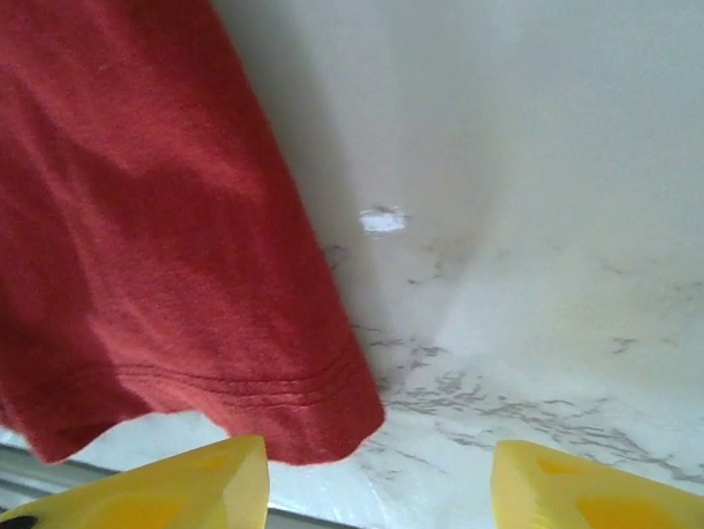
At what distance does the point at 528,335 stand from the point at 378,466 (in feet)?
0.214

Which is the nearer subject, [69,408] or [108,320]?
[108,320]

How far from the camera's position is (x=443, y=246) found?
0.103 m

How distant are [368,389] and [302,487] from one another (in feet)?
0.212

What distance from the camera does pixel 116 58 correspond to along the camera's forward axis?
9.8 cm

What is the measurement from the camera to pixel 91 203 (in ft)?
0.384

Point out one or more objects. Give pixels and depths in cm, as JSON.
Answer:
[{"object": "red t-shirt", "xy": [123, 240], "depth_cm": 11.8}]

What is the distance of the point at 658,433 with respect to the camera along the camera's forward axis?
0.103 metres

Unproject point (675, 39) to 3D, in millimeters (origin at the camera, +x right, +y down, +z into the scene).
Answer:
(44, -31, 70)

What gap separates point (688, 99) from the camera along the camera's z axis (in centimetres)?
7.3

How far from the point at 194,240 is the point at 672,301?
92 millimetres

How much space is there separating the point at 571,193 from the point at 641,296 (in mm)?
23

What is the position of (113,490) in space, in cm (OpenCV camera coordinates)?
(-3.2, 3.0, 7.3)

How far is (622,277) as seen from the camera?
3.55 inches

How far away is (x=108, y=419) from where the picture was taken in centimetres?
17.1

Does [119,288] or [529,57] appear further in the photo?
[119,288]

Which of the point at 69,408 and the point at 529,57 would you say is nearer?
the point at 529,57

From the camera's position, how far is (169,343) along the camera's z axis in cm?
12.8
